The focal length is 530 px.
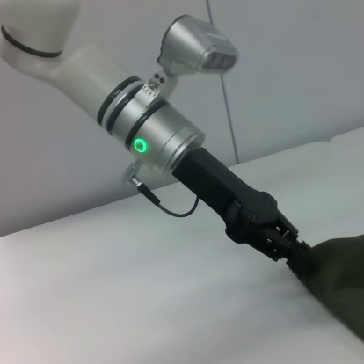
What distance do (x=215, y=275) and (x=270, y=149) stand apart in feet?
1.326

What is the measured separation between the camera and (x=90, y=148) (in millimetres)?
845

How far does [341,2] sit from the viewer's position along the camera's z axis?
86.7 cm

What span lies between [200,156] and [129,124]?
70 mm

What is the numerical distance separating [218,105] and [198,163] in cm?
40.0

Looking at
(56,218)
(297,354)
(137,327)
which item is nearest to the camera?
(297,354)

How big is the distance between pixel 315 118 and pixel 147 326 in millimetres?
554

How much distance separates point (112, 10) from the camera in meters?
0.785

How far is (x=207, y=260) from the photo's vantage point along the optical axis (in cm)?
59.7

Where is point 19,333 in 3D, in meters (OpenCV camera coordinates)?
(-0.158, 0.149, 0.545)

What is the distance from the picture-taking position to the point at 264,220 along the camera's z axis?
485 mm

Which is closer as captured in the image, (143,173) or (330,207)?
(330,207)

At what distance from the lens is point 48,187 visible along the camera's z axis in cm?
85.0

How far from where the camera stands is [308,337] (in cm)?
43.1

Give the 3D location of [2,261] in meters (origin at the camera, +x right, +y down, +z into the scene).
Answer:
(-0.233, 0.104, 0.728)

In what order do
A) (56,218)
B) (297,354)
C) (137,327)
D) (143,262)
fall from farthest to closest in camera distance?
(56,218)
(143,262)
(137,327)
(297,354)

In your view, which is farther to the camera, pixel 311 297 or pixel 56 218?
pixel 56 218

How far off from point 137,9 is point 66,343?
0.495 m

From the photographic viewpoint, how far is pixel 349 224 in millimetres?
592

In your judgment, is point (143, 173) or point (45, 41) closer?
point (45, 41)

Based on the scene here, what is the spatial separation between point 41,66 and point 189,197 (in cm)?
36.0

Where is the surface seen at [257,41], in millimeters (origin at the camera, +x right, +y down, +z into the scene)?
(121, -227, 850)

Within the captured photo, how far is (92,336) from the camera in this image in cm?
50.9
